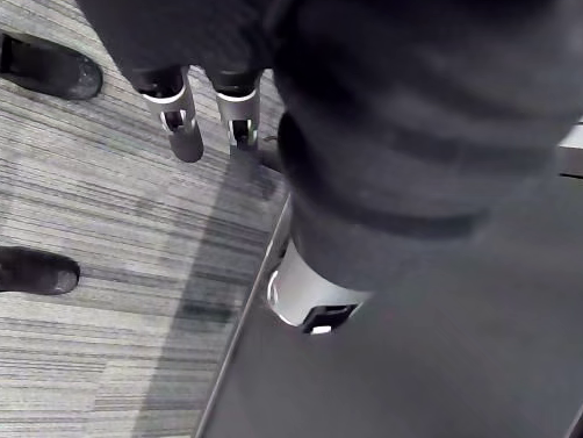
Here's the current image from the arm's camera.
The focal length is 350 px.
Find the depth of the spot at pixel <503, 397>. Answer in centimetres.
18.2 centimetres
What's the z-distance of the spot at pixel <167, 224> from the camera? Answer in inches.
24.3 inches
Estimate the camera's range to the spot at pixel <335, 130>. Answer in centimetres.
6.8 centimetres
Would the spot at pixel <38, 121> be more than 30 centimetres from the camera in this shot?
Yes
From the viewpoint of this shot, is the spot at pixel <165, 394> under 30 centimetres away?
No
